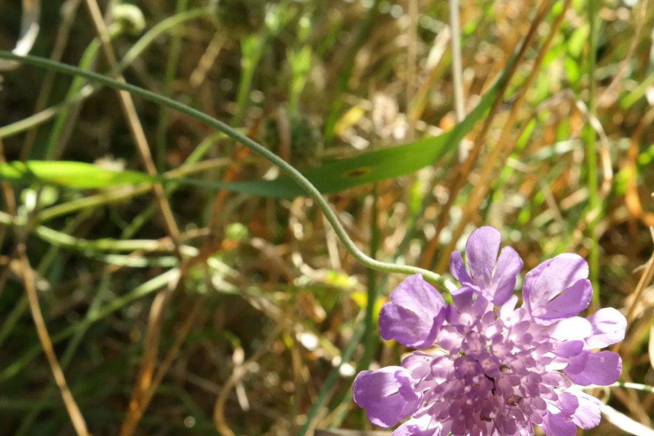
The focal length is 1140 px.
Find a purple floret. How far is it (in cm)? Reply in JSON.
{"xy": [492, 362], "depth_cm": 13.6}
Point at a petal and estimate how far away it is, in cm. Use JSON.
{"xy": [487, 265], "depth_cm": 13.8}
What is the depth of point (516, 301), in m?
0.140
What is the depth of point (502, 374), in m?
0.137
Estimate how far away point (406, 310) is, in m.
0.134
